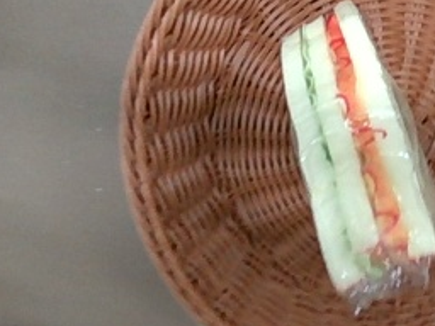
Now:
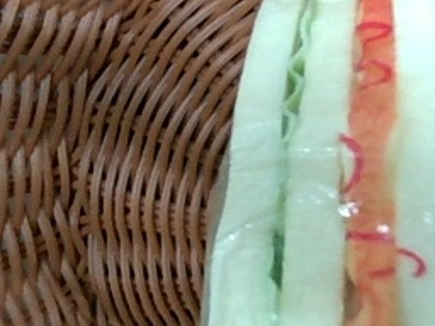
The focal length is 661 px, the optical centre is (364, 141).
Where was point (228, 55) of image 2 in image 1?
[273, 80]
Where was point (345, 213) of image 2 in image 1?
[347, 124]
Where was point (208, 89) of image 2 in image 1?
[269, 101]
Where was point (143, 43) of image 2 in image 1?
[229, 90]
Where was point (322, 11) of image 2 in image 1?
[310, 43]
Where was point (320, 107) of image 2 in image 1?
[324, 86]
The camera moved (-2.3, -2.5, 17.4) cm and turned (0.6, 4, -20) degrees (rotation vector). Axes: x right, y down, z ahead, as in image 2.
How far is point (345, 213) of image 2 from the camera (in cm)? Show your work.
In image 1: (347, 124)
Lens distortion: small
Without the rotation = (347, 124) rotated by (-0.6, -4, 20) degrees = (307, 118)
Disparity in y = 118 − 213 = -95 px
Pixels from centre = 118 − 141 = -23 px
Depth = (focal length × move down − pixels from centre × move ahead) ÷ disparity = (661 × (-2.5) − (-23) × 17.4) ÷ (-95) = (-1652.5 − (-400.2)) ÷ (-95) = -1252.3 ÷ (-95) = 13.2 cm
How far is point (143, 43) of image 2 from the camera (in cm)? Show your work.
In image 1: (229, 90)
Lens distortion: small
Without the rotation = (229, 90) rotated by (-0.6, -4, 20) degrees = (206, 44)
Disparity in x = 206 − 143 = 63 px
Pixels from centre = 206 − 364 = -158 px
Depth = (focal length × move right − pixels from centre × move ahead) ÷ disparity = (661 × (-2.3) − (-158) × 17.4) ÷ 63 = (-1520.3 − (-2749.2)) ÷ 63 = 1228.9 ÷ 63 = 19.5 cm
